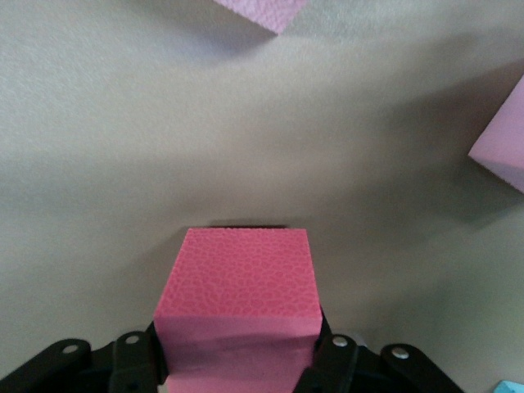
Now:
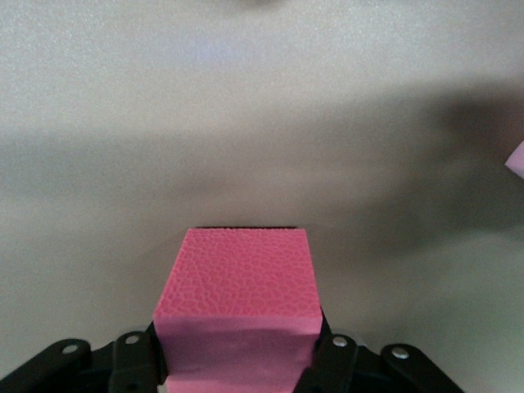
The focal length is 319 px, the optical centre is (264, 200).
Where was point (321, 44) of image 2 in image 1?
[296, 80]
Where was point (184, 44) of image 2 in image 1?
[175, 95]
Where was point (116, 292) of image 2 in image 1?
[135, 321]
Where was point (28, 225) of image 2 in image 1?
[49, 270]
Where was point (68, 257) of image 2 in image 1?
[88, 294]
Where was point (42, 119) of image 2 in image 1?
[55, 174]
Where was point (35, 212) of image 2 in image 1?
[55, 257]
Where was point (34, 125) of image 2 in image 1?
[48, 180]
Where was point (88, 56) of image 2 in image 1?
[91, 115]
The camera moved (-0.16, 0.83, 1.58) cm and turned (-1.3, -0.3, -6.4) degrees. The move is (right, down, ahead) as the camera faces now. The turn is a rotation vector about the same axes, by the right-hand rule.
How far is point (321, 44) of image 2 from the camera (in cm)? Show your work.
Match in image 1: (296, 80)
Lens distortion: small
With the camera's turn undone = (296, 80) rotated by (1.3, 0.3, 6.4) degrees = (312, 76)
Shift in y = 76 - 44 = 32 px
Pixels from centre = 76 - 200 = -124 px
Depth = (focal length * move down - pixels from centre * move ahead) / shift = (319 * 0.83 - (-124) * 1.58) / 32 = (264.77 - (-195.92)) / 32 = 460.69 / 32 = 14.4 cm
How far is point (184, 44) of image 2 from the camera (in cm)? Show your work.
Match in image 1: (175, 95)
Lens distortion: small
With the camera's turn undone = (175, 95) rotated by (1.3, 0.3, 6.4) degrees = (189, 78)
Shift in y = 78 - 44 = 34 px
Pixels from centre = 78 - 200 = -122 px
Depth = (focal length * move down - pixels from centre * move ahead) / shift = (319 * 0.83 - (-122) * 1.58) / 34 = (264.77 - (-192.76)) / 34 = 457.53 / 34 = 13.5 cm
